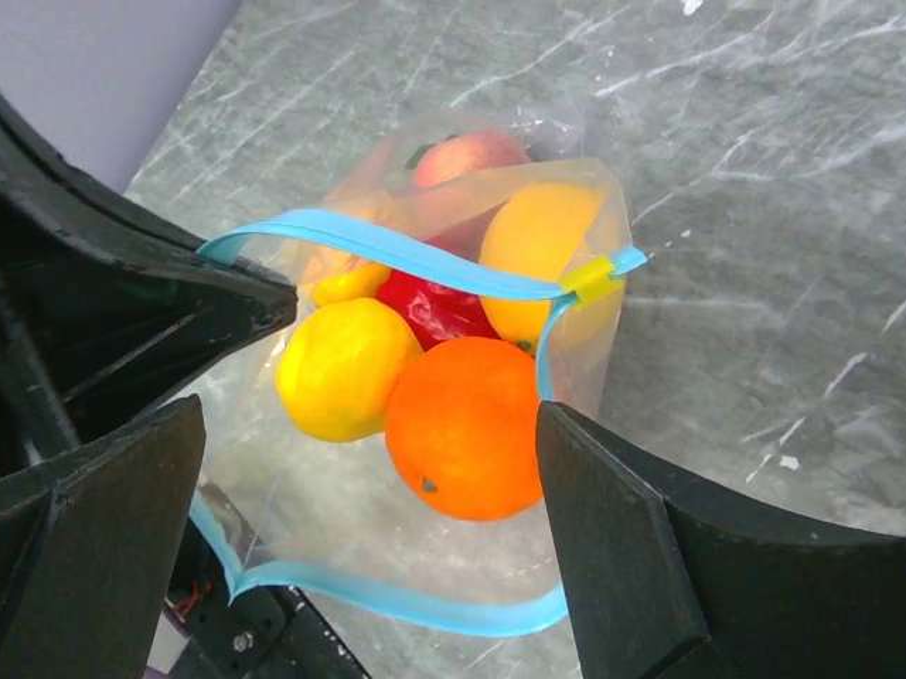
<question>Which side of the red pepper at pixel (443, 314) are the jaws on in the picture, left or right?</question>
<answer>left</answer>
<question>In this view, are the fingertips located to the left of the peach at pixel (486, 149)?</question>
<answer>yes</answer>
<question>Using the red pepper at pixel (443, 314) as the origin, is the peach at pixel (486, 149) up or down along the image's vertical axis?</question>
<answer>up</answer>
